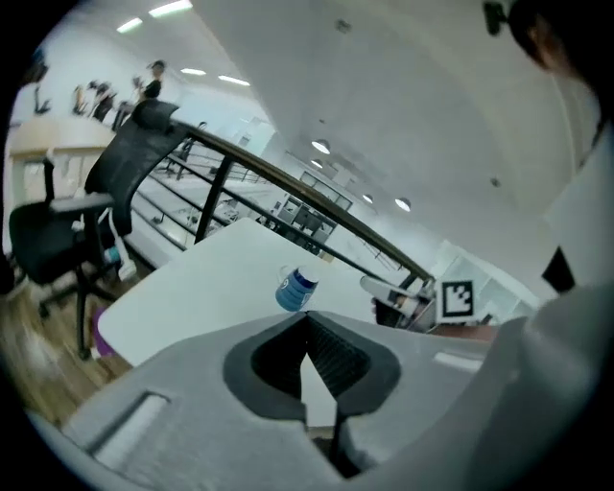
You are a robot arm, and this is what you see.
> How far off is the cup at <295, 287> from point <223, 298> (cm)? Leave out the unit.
15.0
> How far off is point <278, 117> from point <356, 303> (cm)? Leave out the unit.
480.4
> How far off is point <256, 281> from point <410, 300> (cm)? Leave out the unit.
32.7
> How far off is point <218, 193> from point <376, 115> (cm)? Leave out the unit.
386.2
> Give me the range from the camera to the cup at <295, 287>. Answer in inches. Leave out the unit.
11.8
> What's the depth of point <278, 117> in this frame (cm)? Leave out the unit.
328.4
